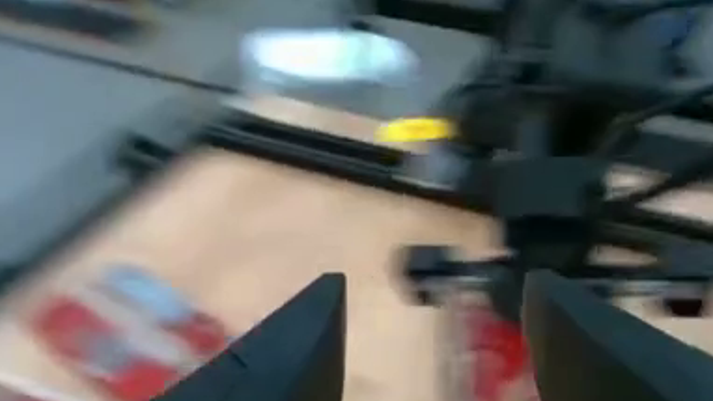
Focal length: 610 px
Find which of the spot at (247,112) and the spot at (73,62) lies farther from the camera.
spot at (73,62)
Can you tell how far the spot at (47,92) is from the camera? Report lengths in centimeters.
291.7
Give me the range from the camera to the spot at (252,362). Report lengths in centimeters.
7.1
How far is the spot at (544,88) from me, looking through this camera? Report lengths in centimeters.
36.9
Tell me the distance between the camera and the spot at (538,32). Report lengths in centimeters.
41.0
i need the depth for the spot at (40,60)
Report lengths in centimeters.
323.3
